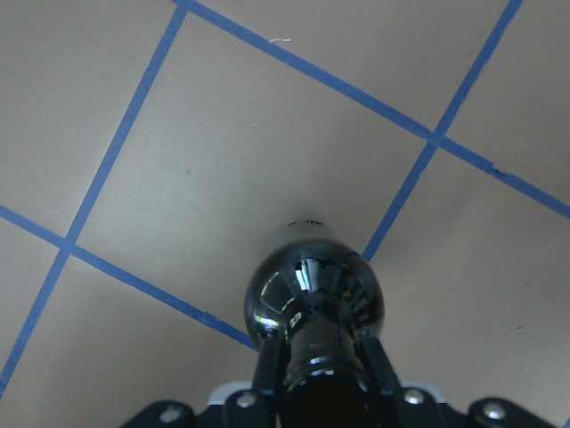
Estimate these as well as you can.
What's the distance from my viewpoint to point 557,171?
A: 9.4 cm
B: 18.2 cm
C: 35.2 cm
C

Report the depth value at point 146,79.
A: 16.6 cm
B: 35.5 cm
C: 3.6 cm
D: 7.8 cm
B

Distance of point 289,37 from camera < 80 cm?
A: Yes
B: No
A

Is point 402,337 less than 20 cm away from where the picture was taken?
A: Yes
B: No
B

